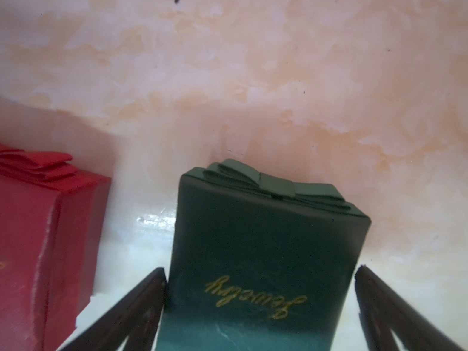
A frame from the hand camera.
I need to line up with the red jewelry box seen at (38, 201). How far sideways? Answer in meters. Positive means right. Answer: -0.090
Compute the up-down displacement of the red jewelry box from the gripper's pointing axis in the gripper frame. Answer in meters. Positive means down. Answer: -0.040
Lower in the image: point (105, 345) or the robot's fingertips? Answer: point (105, 345)
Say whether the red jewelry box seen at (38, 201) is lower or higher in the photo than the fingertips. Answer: higher
